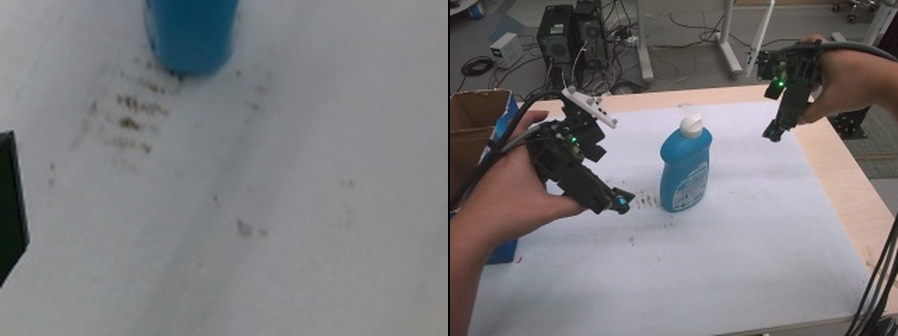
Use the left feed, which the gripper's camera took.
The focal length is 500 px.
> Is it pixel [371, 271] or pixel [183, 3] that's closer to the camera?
Out of pixel [371, 271] and pixel [183, 3], closest to the camera is pixel [183, 3].
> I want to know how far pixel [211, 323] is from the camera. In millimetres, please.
Measured from the camera, pixel [211, 323] is 244mm away.
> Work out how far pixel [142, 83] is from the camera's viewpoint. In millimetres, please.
The z-distance from the camera to pixel [142, 83] is 265mm.
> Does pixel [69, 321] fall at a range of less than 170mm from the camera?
No.
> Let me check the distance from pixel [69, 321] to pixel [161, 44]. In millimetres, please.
Going straight from pixel [69, 321] to pixel [161, 44] covers 140mm.
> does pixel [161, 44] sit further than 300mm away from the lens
No.
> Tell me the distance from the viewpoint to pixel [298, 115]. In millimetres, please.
The distance from the camera to pixel [298, 115] is 267mm.
